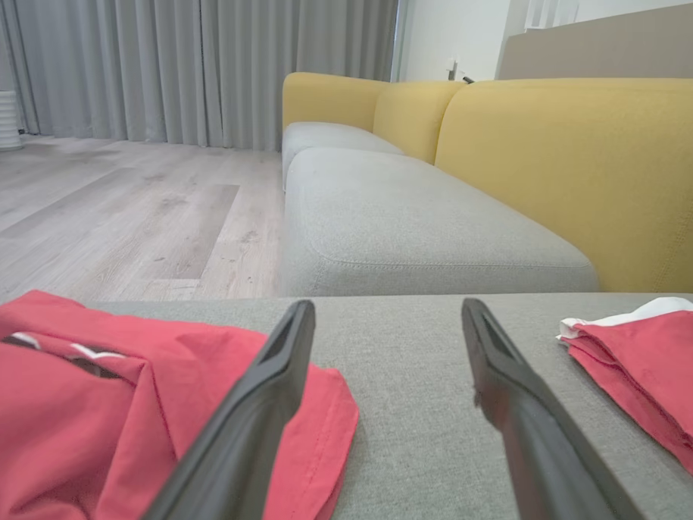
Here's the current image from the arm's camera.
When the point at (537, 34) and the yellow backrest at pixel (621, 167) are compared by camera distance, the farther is the point at (537, 34).
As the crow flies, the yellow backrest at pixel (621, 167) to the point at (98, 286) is 131 centimeters.
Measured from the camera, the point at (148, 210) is 170 centimeters away.
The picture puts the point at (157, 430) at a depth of 17 centimeters.
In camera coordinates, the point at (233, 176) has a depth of 237 centimeters.
